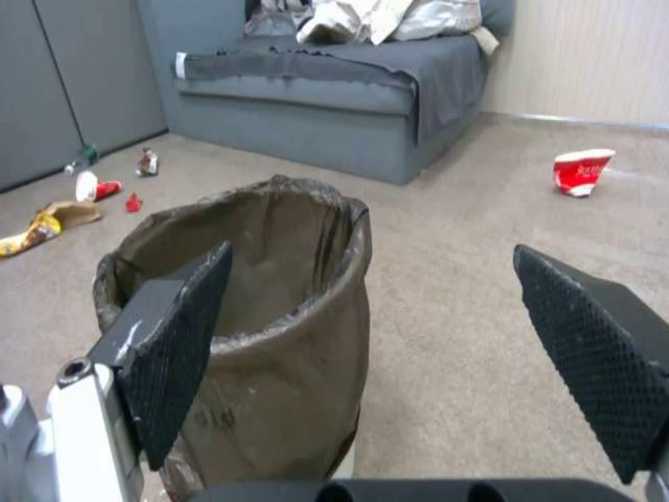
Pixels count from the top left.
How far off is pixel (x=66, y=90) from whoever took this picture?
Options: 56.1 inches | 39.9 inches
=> 56.1 inches
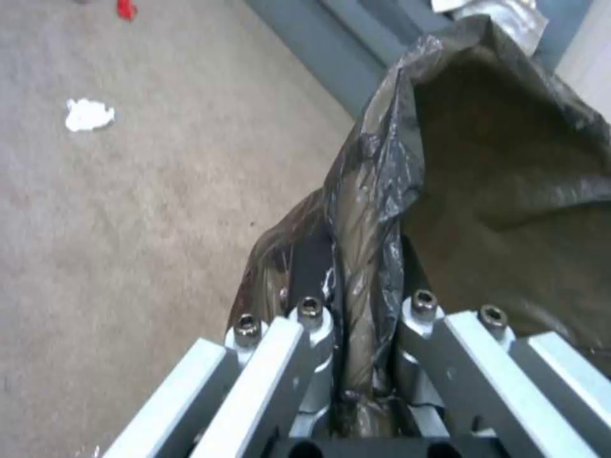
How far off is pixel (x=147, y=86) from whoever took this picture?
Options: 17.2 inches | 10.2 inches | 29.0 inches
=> 29.0 inches
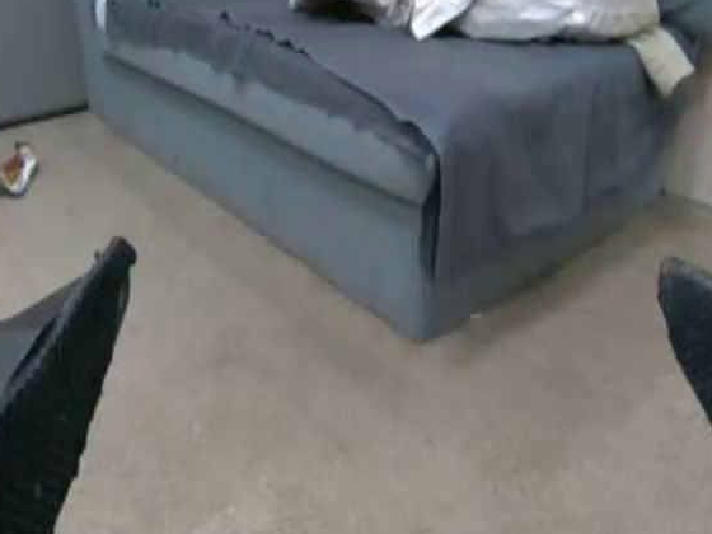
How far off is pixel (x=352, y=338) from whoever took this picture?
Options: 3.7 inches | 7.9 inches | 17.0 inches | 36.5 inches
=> 36.5 inches
